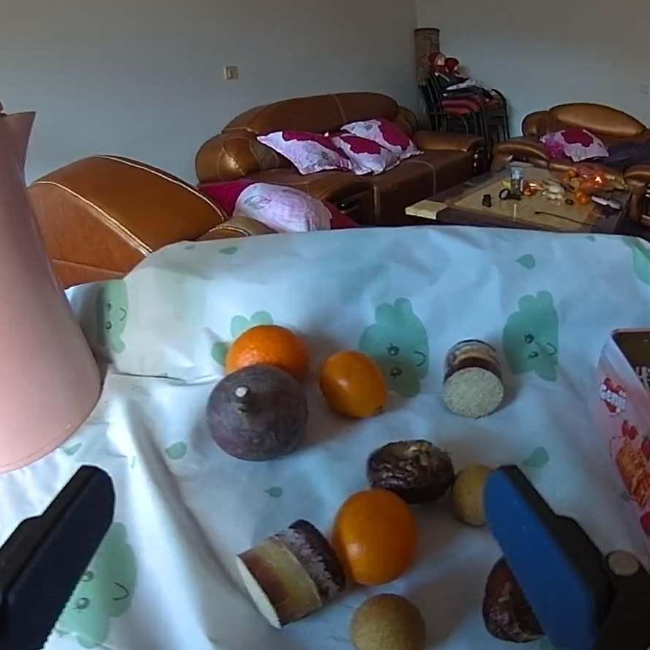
- In the camera image, which one lacks the other on its right side: the dark brown fruit located at column 255, row 411 or the brown ball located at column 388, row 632?
= the brown ball
- Towing the brown ball and the dark brown fruit located at column 255, row 411 away from the lens together, is the brown ball the trailing one?
= yes
- Suppose the picture is reflected across a vertical line. Would the dark brown fruit located at column 255, row 411 then sit to the right or left of the brown ball?
= right
- If they were matching objects, which would take up more pixels in this wrist-camera shot, the brown ball or the dark brown fruit located at column 255, row 411?
= the brown ball
- In OpenGL-style texture coordinates with v = 0 at the bottom of the image, which has the greater v, the dark brown fruit located at column 255, row 411 or the brown ball?
= the dark brown fruit
